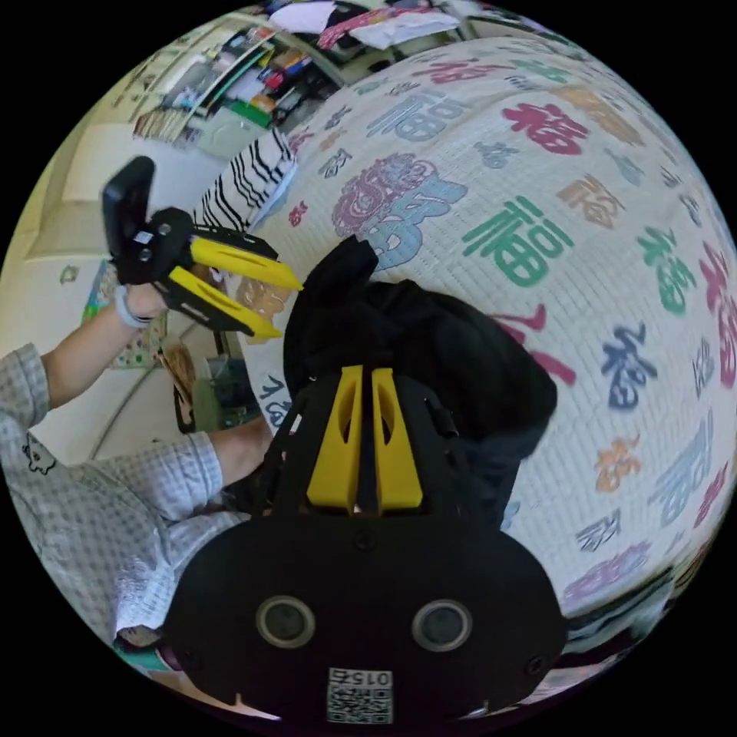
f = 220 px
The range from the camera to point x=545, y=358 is 11.1 cm.
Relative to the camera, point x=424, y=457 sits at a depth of 6.9 cm.
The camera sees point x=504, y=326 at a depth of 12.4 cm.
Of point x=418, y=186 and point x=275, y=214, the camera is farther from point x=275, y=214.
